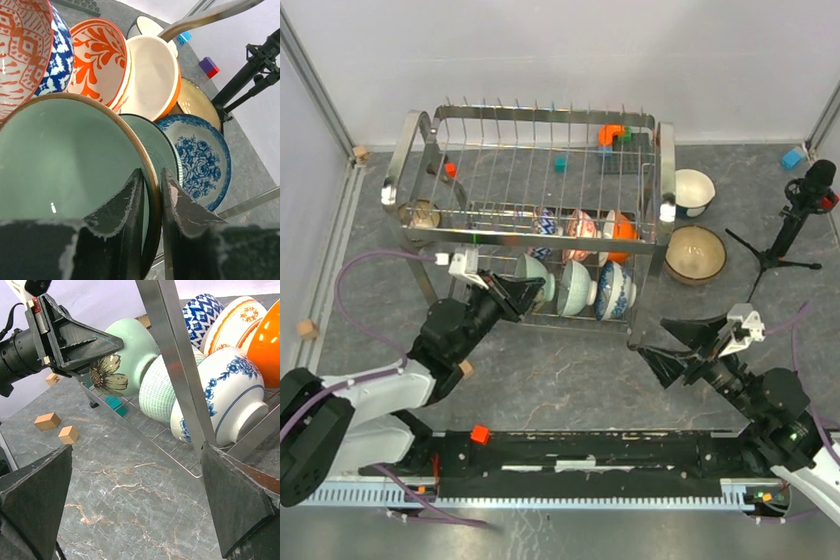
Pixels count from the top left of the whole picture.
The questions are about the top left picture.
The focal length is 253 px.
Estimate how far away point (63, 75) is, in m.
0.196
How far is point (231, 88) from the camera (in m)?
0.609
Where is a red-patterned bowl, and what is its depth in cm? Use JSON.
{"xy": [3, 52], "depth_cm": 24.2}
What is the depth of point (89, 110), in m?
0.142
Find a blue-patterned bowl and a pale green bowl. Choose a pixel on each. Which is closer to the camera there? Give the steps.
Blue-patterned bowl: pixel (201, 157), depth ≈ 30.4 cm
Pale green bowl: pixel (55, 157), depth ≈ 17.3 cm
Depths: 17.3 < 30.4
Answer: pale green bowl
